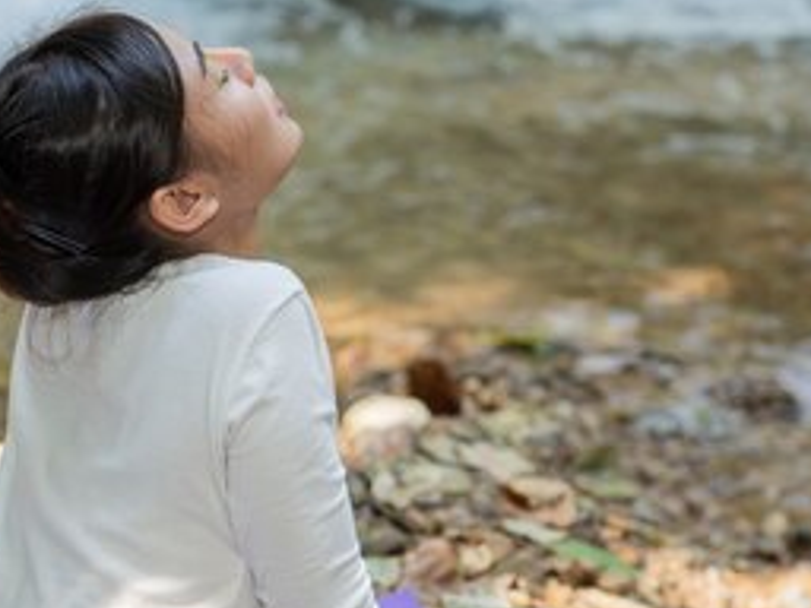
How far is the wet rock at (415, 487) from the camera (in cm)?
314.3
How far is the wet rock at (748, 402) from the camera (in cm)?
377.4
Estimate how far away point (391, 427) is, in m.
3.320
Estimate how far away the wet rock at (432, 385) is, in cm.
351.2
